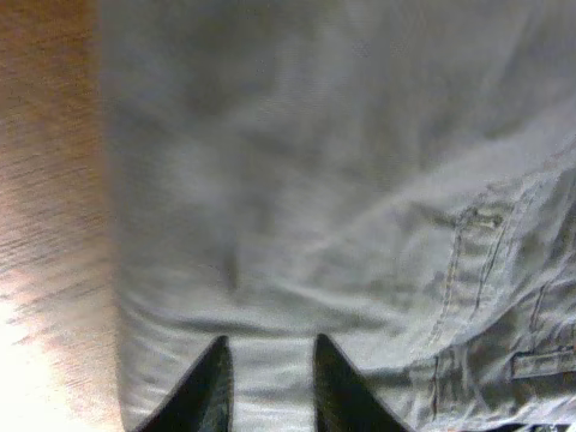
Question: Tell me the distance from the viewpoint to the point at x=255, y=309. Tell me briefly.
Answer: Approximately 0.162 m.

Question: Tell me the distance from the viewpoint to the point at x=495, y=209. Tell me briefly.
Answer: Approximately 0.198 m.

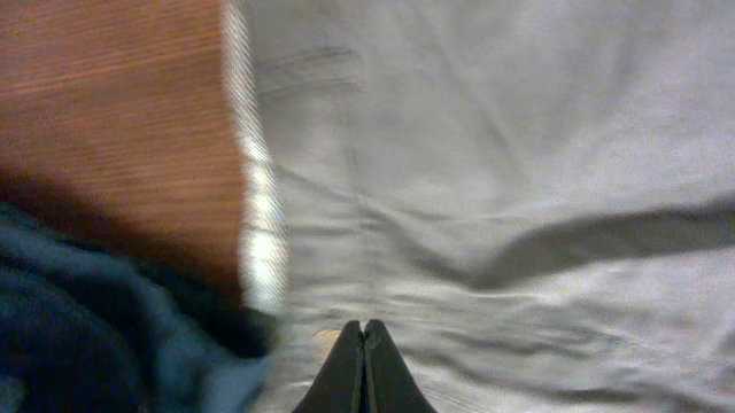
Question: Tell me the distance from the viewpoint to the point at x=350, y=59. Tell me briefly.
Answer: Approximately 0.155 m.

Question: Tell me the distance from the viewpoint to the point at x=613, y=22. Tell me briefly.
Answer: Approximately 0.128 m.

